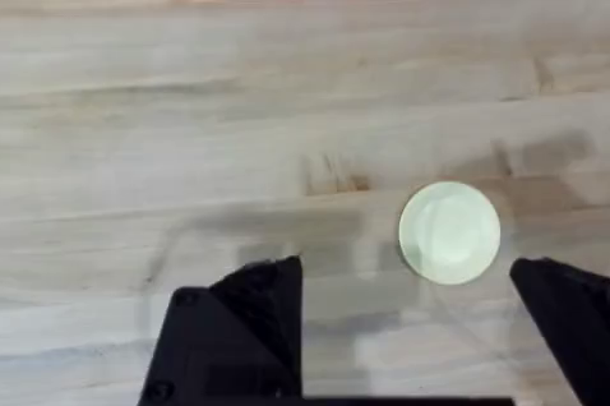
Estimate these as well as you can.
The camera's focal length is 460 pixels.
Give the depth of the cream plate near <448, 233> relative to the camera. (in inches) 20.6
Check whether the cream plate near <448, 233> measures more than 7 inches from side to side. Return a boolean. false
